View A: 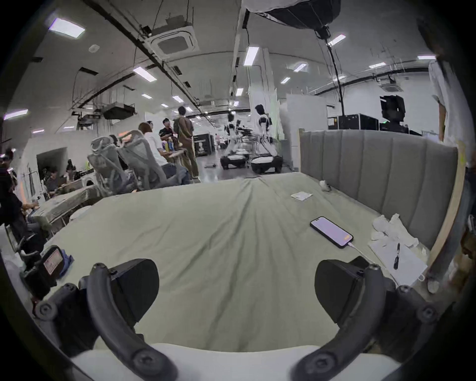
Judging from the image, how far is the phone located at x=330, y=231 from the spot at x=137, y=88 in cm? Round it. 826 centimeters
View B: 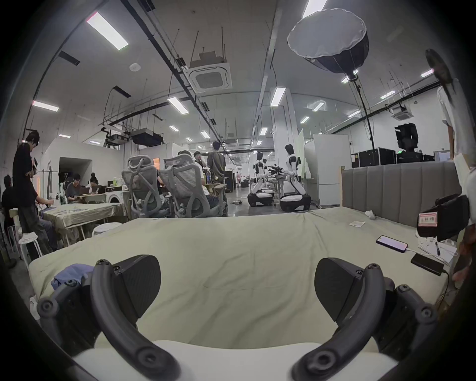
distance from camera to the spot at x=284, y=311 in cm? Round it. 23 centimeters
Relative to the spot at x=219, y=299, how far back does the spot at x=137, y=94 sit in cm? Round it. 354 centimeters
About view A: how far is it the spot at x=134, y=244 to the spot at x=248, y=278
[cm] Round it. 44 centimeters
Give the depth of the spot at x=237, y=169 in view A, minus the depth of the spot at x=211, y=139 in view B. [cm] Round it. -408 centimeters
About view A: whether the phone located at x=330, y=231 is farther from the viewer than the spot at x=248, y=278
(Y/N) Y
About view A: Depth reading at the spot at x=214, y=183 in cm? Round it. 105 centimeters
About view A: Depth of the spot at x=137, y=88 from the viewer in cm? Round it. 443 centimeters
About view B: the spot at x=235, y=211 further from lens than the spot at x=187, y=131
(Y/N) N
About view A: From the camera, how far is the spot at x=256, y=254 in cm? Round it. 37 centimeters
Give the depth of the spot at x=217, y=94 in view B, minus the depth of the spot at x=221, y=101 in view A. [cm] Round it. -129 centimeters
